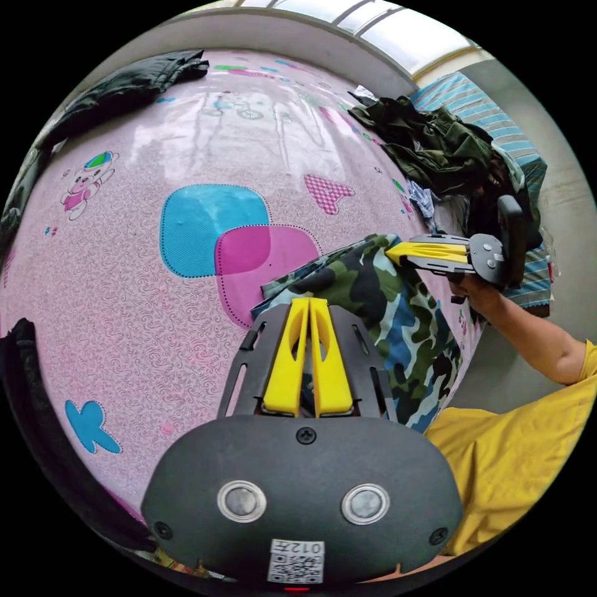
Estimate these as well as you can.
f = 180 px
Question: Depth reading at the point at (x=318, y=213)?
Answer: 28.2 centimetres

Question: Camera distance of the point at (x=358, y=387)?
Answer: 6.7 centimetres

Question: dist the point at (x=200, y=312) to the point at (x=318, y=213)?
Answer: 24.4 centimetres

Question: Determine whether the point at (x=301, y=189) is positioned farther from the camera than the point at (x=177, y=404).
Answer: Yes

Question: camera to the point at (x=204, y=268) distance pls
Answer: 19.4 centimetres

